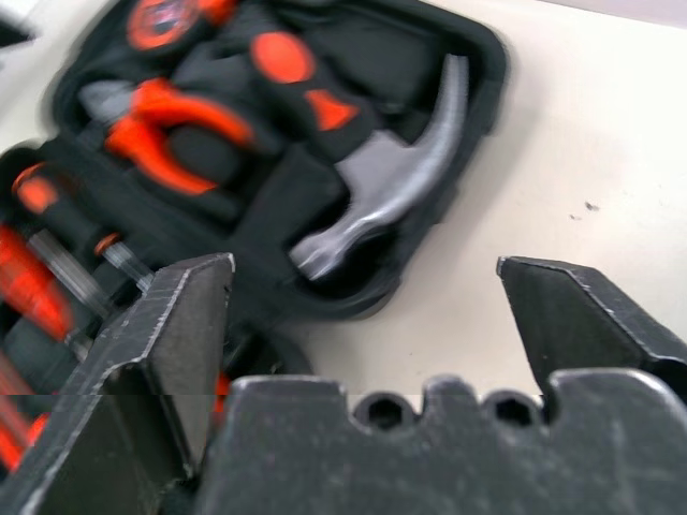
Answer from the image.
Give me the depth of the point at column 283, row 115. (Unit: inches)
8 in
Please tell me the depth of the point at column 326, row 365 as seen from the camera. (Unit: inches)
7 in
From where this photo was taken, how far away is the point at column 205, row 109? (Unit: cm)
19 cm
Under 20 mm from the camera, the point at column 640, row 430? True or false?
false
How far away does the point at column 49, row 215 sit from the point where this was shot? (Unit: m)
0.20 m
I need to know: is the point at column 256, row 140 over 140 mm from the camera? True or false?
true
